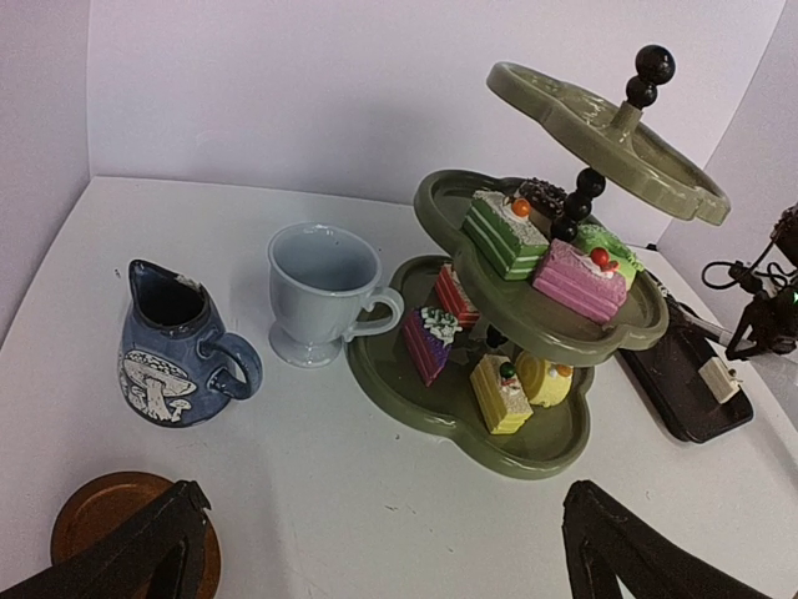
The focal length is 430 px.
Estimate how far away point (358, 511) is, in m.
0.268
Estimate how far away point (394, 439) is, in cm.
32.1
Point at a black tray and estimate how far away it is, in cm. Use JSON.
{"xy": [666, 368], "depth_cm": 50.6}
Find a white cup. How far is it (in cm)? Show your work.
Position in the image: (326, 275)
Edge pixels: (285, 229), (347, 341)
Size in the image = sqrt((347 - 285)**2 + (341 - 229)**2) = 128 px
True size ~ 10.3 cm
Depth = focal length * true size / size in the image = 430 * 10.3 / 128 = 34.6 cm
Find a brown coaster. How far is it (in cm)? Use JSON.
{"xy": [112, 498], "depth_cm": 20.8}
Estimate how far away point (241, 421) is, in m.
0.294
